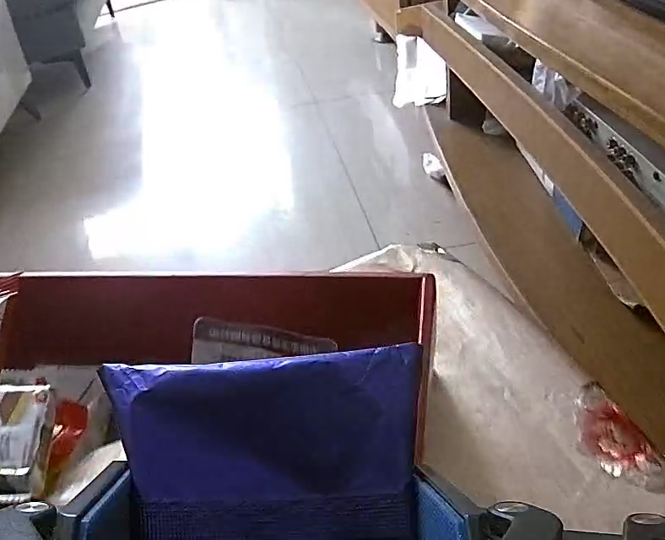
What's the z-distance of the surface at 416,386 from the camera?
about 134 millimeters
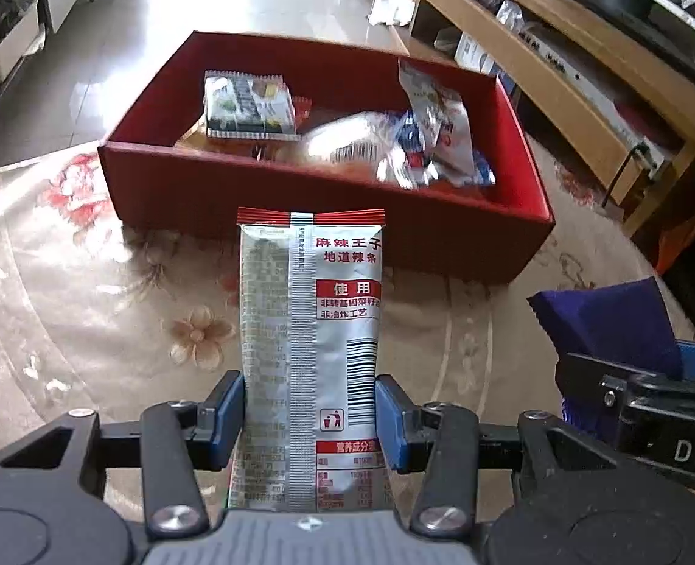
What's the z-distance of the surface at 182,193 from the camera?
about 254 millimeters
